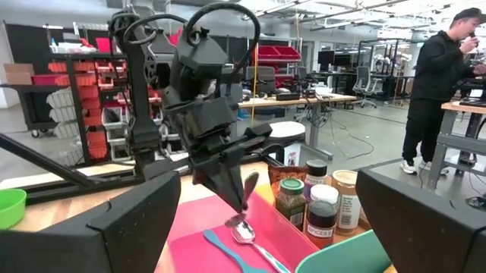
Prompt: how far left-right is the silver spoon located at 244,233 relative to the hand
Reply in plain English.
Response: It comes to 1.0 cm left.

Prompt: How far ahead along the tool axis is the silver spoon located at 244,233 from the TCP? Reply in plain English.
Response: 26.8 cm from the fingertips.

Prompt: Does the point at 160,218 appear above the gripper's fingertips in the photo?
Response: No.

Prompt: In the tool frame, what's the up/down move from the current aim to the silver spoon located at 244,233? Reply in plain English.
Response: Go 26.8 cm down.

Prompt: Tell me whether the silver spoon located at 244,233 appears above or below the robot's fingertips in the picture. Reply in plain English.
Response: The silver spoon located at 244,233 appears below the robot's fingertips in the picture.

